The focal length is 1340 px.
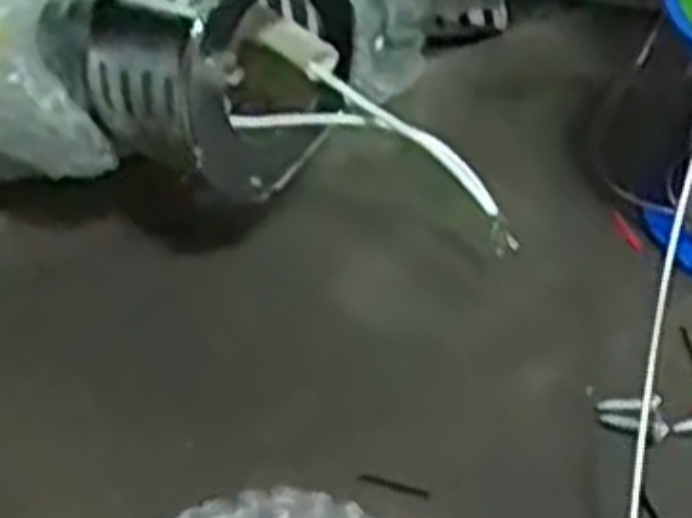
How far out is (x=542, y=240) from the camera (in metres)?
0.336

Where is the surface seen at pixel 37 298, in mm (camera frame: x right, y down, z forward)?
(-79, 10, 351)

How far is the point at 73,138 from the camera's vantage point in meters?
0.326

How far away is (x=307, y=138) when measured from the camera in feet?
1.093

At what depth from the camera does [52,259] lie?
356 mm

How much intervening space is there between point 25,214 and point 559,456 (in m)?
0.157

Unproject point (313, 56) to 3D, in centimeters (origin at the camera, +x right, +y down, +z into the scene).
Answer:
(-0.7, -4.7, 31.8)

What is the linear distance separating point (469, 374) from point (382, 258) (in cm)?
5.2

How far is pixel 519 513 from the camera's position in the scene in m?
0.273

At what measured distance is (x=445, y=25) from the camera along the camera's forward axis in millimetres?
392

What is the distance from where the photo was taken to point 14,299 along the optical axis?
13.64 inches

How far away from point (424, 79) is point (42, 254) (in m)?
0.118

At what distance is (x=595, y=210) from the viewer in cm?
35.0

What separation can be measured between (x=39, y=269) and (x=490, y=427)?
13.4cm

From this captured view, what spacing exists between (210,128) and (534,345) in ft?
0.293

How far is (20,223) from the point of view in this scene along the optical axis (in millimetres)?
355

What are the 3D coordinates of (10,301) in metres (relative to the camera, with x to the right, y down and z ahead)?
(-0.084, 0.011, 0.346)

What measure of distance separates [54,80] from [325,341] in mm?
89
